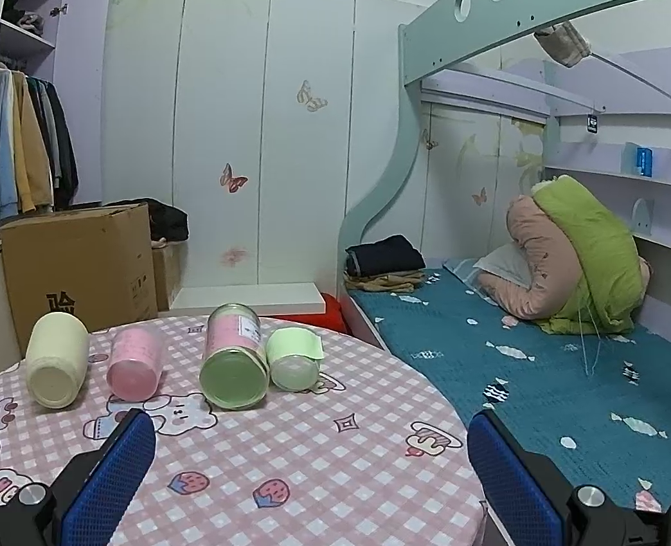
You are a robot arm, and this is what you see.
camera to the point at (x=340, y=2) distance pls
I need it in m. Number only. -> 1.56
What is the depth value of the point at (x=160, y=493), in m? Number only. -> 0.25
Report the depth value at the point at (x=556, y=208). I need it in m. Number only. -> 1.38
